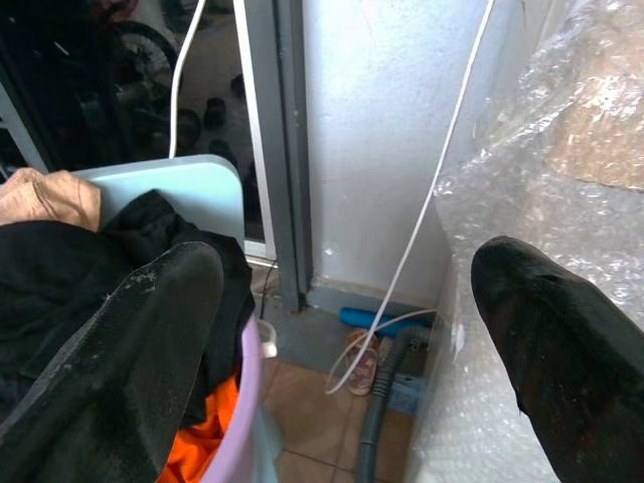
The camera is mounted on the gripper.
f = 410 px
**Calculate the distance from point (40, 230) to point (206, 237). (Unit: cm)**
13.4cm

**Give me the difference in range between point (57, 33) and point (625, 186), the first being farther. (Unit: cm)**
77.3cm

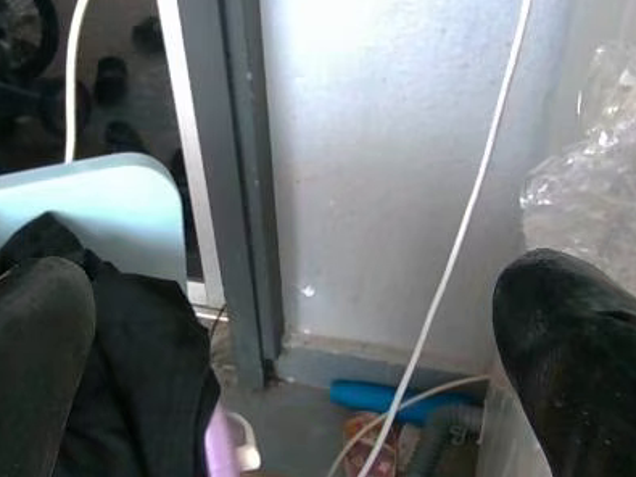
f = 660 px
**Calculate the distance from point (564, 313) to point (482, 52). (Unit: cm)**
72.3cm

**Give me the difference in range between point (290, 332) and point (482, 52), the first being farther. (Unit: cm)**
32.9cm

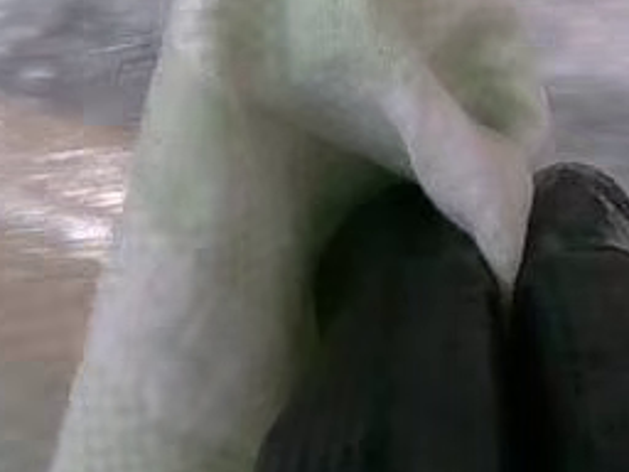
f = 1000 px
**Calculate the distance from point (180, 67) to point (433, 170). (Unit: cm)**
2.0cm

